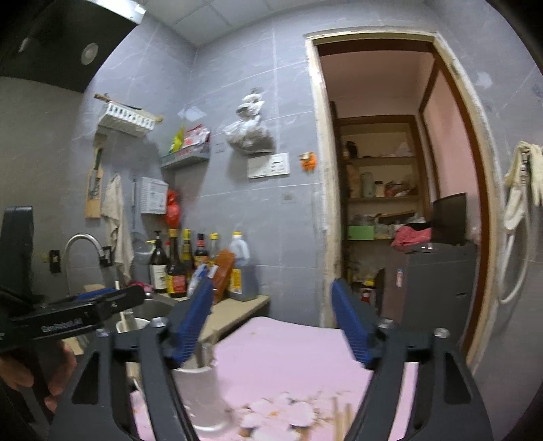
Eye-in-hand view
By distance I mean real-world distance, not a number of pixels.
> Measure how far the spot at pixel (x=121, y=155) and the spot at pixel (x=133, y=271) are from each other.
50.6 cm
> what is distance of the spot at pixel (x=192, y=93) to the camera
100.1 cm
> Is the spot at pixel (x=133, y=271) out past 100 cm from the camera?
no
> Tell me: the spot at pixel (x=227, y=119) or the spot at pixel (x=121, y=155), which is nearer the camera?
the spot at pixel (x=121, y=155)
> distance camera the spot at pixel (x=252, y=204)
81.3 cm
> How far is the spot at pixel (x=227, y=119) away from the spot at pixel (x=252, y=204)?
44.0 cm
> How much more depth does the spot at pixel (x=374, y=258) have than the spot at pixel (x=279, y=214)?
99.9 cm
